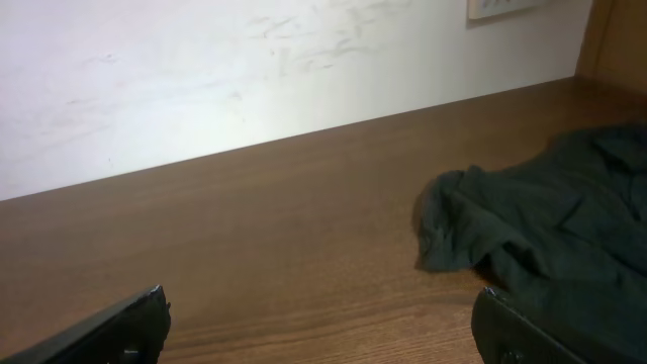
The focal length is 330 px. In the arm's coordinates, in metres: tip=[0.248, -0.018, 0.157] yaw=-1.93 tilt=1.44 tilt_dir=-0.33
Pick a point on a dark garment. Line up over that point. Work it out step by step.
Dark garment: pixel (544, 217)
Where the gripper would land: below the image
Offset right in the image: about 0.198 m
Offset up in the image: about 0.201 m
Image right, in the arm's axes = (cos(yaw), sin(yaw)) = (cos(-1.93), sin(-1.93)) = (-0.352, -0.936)
Image up, in the arm's axes = (-sin(yaw), cos(yaw)) = (0.936, -0.352)
Move = offset right * image right + offset up * image up = 0.198 * (-0.352, -0.936) + 0.201 * (0.936, -0.352) = (0.118, -0.256) m
Goal = tip + move = (0.248, -0.018) + (0.118, -0.256) = (0.366, -0.274) m
Distance to move = sqrt(0.118^2 + (-0.256)^2) = 0.282 m
Lined up already (within 0.02 m)? 0.282 >= 0.02, so no
